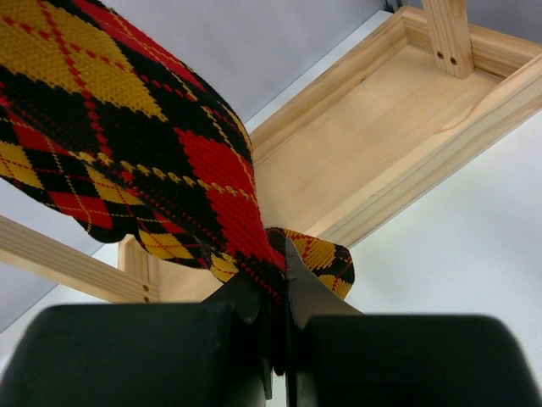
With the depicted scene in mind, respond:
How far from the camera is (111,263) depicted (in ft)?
2.066

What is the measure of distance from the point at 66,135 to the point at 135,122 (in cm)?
1.6

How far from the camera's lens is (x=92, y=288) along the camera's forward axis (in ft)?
1.318

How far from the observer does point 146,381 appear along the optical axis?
3.0cm

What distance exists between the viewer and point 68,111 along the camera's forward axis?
0.074 metres

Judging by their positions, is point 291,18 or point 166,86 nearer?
point 166,86

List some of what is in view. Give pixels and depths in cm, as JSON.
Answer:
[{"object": "diamond sock", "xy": [128, 153], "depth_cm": 7.8}]

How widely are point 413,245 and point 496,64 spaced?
0.219 metres

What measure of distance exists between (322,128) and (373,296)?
10.40 inches

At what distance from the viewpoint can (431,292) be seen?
296mm

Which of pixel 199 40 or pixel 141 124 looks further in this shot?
pixel 199 40

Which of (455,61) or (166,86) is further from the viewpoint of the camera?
(455,61)

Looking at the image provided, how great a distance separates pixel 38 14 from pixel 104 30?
16 mm

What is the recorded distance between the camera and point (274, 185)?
48.2cm

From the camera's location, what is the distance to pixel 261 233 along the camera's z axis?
9.1 centimetres

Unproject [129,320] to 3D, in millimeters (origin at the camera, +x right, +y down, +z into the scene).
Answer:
(-15, 12, 34)

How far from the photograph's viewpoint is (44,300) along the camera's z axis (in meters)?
0.699

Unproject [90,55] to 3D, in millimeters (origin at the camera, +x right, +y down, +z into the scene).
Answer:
(-47, -38, 84)
